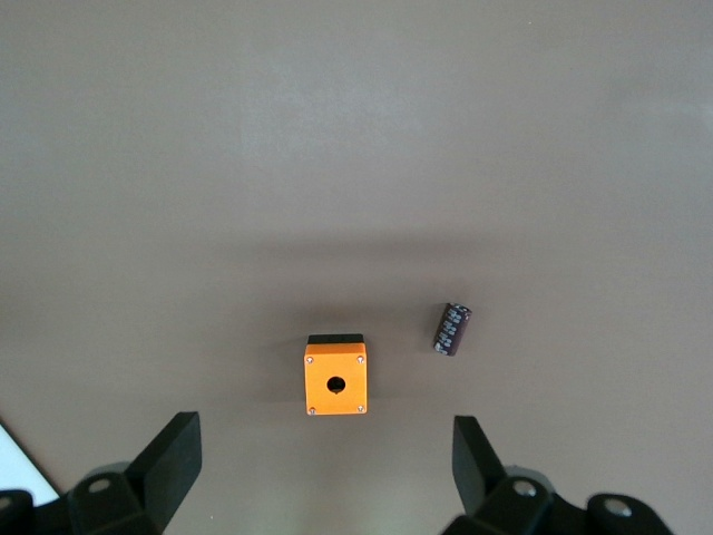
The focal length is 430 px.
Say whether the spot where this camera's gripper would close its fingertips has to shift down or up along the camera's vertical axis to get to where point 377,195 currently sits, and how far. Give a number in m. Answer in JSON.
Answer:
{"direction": "up", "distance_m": 0.148}

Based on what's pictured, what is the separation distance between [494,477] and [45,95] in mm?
588

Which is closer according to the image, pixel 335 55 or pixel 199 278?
pixel 335 55

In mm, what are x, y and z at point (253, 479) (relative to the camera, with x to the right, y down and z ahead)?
(-149, 296, 602)

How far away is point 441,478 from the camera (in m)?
0.614

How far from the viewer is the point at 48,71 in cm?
47.3

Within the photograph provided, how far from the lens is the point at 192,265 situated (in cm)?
52.9

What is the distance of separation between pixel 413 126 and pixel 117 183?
354 millimetres

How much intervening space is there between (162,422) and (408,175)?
459 millimetres

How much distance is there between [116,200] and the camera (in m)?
0.508

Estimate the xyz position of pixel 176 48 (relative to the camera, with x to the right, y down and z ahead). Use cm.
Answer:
(-20.2, -24.4, 47.3)

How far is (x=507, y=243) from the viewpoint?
0.539 m

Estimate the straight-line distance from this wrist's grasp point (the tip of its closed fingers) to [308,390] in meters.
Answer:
0.357

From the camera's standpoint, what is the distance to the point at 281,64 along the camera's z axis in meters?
0.481

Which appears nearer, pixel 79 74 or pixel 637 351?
pixel 79 74

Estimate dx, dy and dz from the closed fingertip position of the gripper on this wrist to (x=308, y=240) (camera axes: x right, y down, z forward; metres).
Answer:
(-0.052, -0.095, 0.364)

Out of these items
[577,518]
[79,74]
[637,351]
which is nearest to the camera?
[577,518]

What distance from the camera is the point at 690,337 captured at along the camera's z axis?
0.579 metres

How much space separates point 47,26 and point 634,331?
79.5 cm

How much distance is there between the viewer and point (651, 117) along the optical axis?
0.510 metres

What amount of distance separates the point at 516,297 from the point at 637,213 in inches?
7.17

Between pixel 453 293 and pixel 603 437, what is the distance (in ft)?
1.030

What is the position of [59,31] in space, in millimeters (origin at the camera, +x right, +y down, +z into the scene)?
(-325, -258, 464)

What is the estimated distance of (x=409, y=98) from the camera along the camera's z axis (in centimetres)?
49.5

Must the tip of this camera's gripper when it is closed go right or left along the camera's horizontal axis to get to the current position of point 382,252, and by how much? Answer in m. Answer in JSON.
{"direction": "right", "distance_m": 0.040}

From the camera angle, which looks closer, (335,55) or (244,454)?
(335,55)

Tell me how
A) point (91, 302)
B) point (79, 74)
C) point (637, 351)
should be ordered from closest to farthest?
point (79, 74), point (91, 302), point (637, 351)
